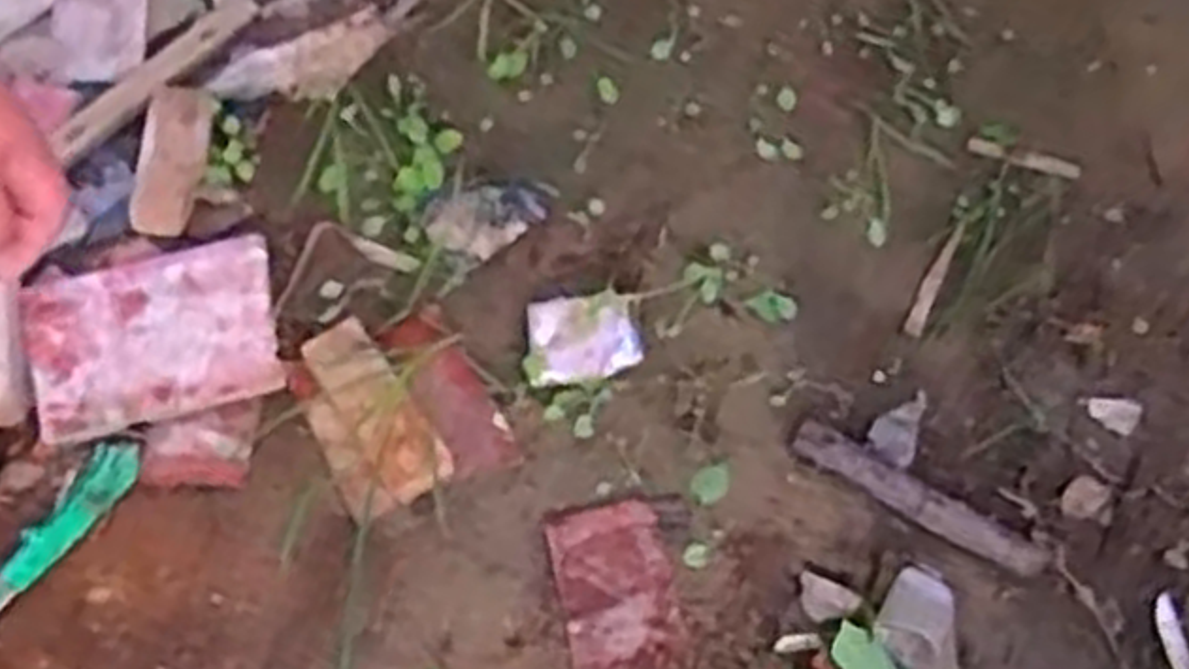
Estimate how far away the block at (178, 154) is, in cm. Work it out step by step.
Edges: (184, 86), (157, 241)
True span ~ 16.2 cm
Apparent span = sqrt((184 - 157)**2 + (241 - 86)**2) = 157 px
Focal length ~ 1350 px
Depth = focal length * true span / apparent span = 1350 * 16.2 / 157 = 139.3 cm
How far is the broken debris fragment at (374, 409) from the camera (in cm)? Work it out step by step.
Edges: (316, 336), (414, 505)
True span ~ 18.5 cm
Apparent span = sqrt((414 - 316)**2 + (505 - 336)**2) = 195 px
Depth = focal length * true span / apparent span = 1350 * 18.5 / 195 = 128.1 cm
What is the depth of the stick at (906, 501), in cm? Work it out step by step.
Edges: (795, 434), (1044, 573)
True span ~ 26.4 cm
Apparent span = sqrt((1044 - 795)**2 + (573 - 434)**2) = 285 px
Depth = focal length * true span / apparent span = 1350 * 26.4 / 285 = 125.1 cm
